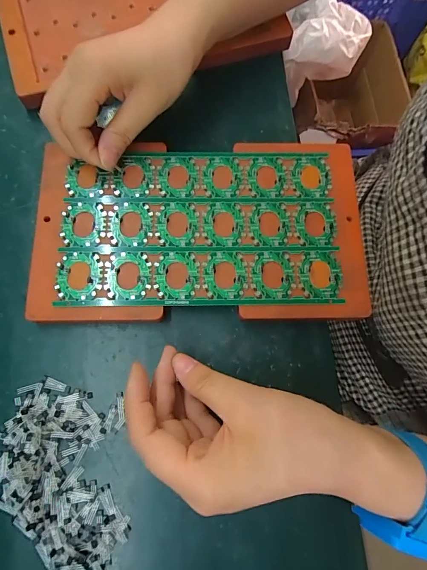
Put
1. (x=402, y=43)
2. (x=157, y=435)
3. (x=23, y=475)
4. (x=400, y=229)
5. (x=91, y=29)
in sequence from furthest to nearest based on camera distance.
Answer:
1. (x=402, y=43)
2. (x=91, y=29)
3. (x=23, y=475)
4. (x=400, y=229)
5. (x=157, y=435)

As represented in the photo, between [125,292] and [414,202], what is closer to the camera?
[414,202]

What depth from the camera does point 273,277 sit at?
245 millimetres

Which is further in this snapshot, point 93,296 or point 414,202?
point 93,296

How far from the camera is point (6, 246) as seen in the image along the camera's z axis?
0.258 meters

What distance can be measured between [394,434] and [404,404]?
10.3 cm

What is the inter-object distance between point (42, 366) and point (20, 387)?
0.062 feet

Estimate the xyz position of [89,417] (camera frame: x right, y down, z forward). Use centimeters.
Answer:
(-8.4, 8.9, 23.0)

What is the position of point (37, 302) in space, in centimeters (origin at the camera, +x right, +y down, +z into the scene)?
(-12.1, 1.2, 23.4)

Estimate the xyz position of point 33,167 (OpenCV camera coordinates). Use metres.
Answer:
(-0.144, -0.094, 0.273)

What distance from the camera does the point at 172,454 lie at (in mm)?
163

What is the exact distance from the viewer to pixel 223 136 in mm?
290

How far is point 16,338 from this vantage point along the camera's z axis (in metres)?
0.243

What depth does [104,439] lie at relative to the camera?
229 mm

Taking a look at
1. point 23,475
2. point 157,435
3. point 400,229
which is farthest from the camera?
point 23,475

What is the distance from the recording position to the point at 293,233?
0.254 m

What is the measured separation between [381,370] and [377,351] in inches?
0.79

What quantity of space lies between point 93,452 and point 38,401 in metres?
0.050

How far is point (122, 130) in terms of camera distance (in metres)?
0.242

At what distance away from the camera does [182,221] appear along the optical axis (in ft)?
0.833

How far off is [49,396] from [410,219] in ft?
0.825

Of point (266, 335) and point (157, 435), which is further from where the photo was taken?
point (266, 335)

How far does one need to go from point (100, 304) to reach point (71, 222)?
6.6 centimetres
